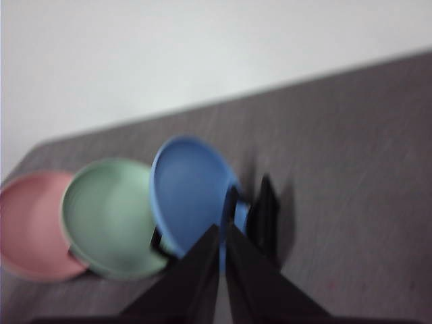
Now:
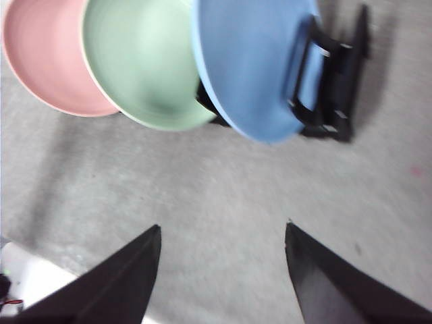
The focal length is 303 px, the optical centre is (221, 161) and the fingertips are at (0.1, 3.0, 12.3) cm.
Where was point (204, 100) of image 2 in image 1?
[158, 247]
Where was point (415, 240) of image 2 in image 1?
out of view
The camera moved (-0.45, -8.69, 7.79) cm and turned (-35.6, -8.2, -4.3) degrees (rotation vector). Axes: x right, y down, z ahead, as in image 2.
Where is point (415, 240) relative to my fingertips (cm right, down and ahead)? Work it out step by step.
Match in image 1: out of view, so can't triangulate
Depth ≈ 29.8 cm
Right of the camera ≈ 18.9 cm
Down from the camera ≈ 7.8 cm
From the fingertips = (right, down, depth) − fingertips = (18.9, 7.8, 29.8) − (0.1, 3.0, 12.3) = (18.8, 4.8, 17.5) cm
Between the fingers? no
